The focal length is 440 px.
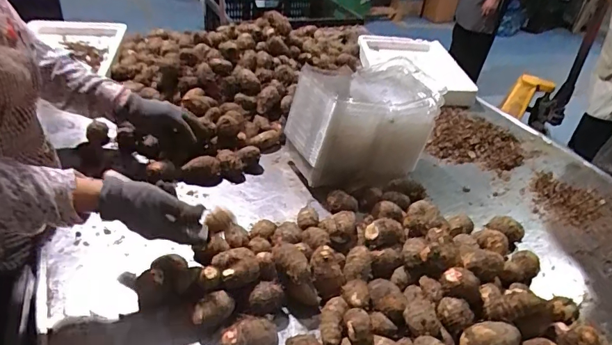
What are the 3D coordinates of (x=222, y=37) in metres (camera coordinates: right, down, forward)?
(-0.206, -0.333, 1.092)

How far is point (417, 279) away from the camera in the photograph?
684mm

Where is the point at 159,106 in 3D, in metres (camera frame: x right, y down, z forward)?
(-0.276, -0.124, 0.836)

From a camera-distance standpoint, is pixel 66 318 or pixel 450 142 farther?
pixel 450 142

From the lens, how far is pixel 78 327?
1.966 ft

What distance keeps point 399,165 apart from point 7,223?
2.265 feet

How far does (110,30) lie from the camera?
1.123 meters

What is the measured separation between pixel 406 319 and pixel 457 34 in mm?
2388

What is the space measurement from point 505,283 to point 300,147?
43.2cm

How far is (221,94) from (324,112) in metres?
0.362

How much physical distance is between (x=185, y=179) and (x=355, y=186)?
0.343 metres

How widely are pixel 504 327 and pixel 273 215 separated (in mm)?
428

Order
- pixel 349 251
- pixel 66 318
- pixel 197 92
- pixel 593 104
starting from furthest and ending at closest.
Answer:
1. pixel 593 104
2. pixel 197 92
3. pixel 349 251
4. pixel 66 318

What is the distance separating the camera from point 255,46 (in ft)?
3.524

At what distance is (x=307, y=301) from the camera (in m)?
0.674

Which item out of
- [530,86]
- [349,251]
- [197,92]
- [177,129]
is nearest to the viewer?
[349,251]

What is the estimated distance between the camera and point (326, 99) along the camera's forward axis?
0.823 meters

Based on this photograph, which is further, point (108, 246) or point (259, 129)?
point (259, 129)

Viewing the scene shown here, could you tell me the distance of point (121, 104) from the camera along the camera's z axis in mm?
830

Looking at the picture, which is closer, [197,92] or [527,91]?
[197,92]

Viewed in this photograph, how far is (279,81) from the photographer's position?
1.071 meters

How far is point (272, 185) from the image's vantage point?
2.973 ft

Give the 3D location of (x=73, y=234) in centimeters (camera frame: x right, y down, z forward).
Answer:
(-38.2, 10.2, 72.8)
